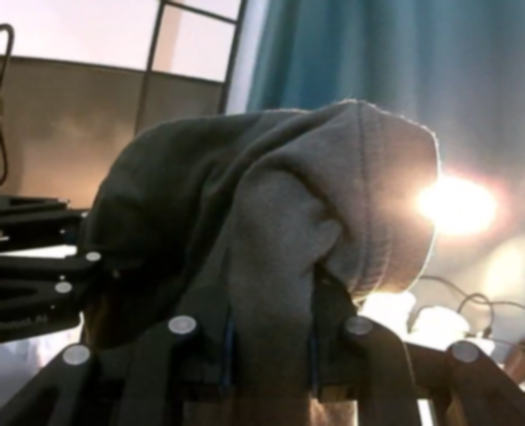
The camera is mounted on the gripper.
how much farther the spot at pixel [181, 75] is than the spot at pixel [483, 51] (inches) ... 6.8
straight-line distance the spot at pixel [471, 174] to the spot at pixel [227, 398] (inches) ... 20.9
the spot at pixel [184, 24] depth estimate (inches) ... 21.8
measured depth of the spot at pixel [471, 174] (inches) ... 18.7
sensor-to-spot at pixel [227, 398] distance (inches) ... 2.7
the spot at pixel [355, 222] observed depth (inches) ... 3.6
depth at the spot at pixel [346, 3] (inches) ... 22.5
